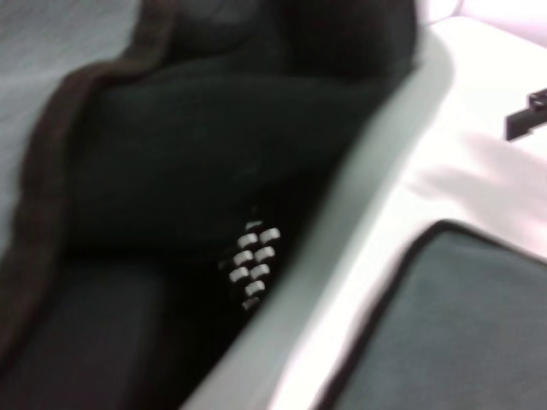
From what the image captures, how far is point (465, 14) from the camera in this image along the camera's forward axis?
2.356 ft

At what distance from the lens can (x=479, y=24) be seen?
0.700m
